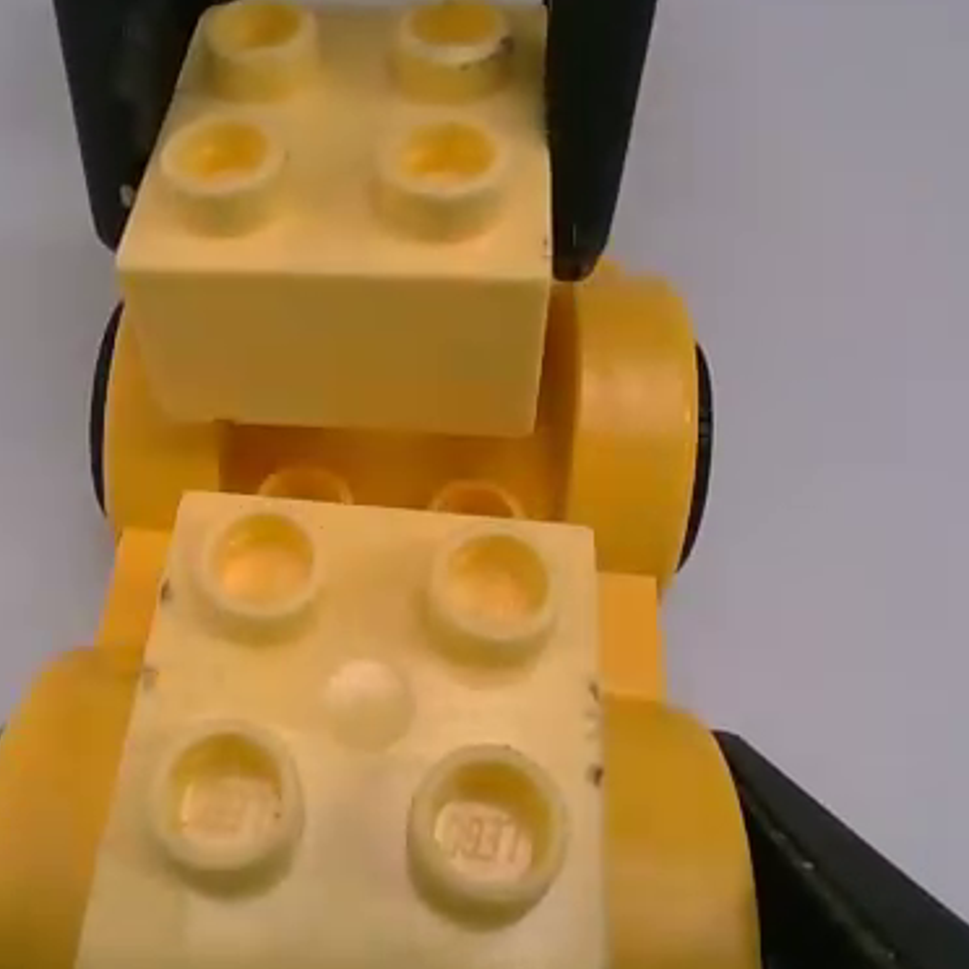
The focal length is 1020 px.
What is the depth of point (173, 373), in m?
0.084
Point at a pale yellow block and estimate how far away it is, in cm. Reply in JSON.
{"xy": [350, 850], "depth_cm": 6.3}
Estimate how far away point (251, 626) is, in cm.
7.0
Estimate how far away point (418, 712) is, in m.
0.068
